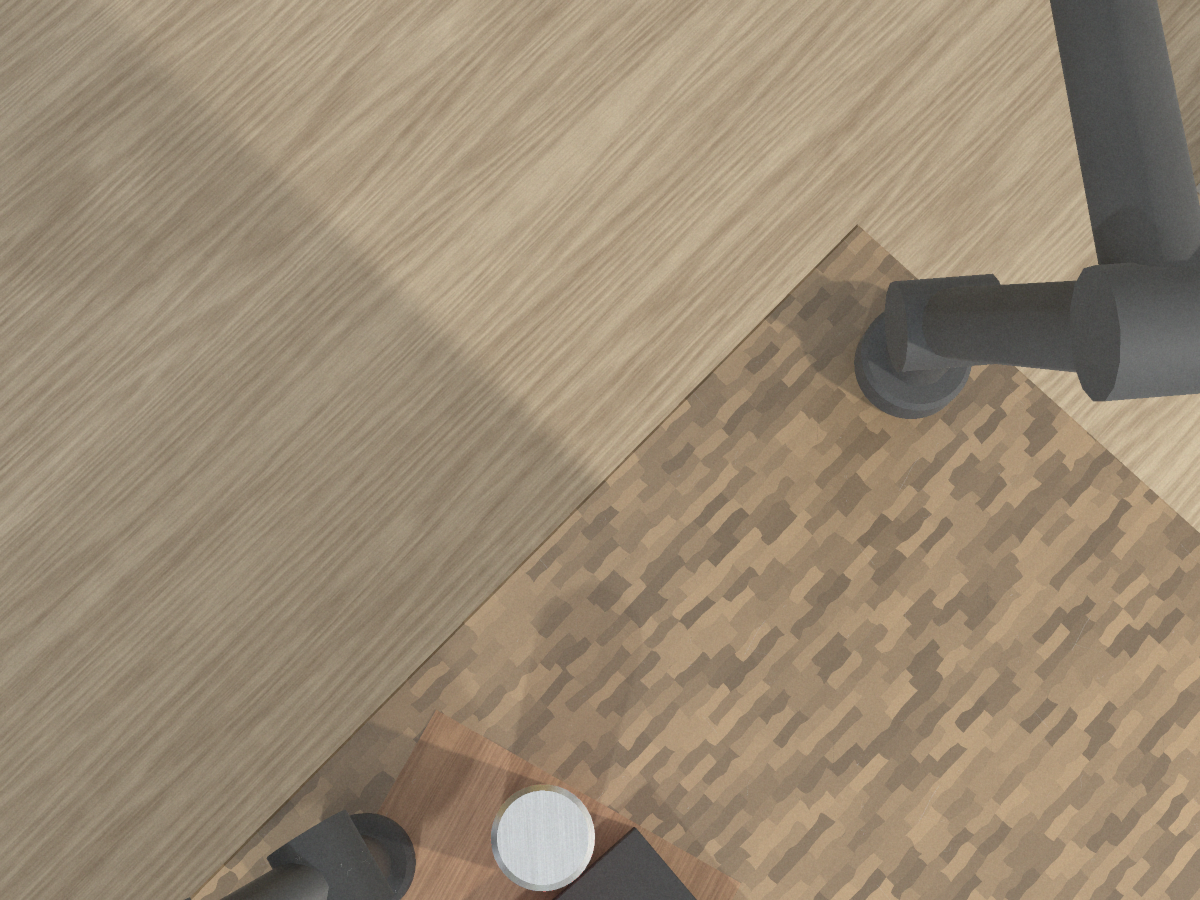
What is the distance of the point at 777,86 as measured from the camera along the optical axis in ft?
7.020

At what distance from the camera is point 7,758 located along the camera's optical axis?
1916mm

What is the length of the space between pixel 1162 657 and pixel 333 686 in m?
1.086

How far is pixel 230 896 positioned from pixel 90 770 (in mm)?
1131

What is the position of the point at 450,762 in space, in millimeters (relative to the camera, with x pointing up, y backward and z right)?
(-222, -1131, -106)

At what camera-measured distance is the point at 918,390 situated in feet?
3.825

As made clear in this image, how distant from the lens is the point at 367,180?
6.859 ft

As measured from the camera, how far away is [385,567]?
1.982m

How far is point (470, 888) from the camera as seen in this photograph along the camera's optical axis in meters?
1.112

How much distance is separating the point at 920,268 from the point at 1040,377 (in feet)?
0.690

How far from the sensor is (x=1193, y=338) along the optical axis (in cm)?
69.7

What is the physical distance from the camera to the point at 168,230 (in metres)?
2.066

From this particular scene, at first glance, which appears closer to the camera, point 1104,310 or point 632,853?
point 1104,310

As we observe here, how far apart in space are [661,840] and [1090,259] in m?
1.266

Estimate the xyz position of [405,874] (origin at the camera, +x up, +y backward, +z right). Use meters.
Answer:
(-0.288, -1.079, -0.132)

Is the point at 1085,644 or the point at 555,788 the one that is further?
the point at 1085,644

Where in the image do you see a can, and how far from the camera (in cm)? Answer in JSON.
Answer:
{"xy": [542, 837], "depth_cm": 100.3}

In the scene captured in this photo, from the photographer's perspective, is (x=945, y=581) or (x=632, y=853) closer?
(x=632, y=853)
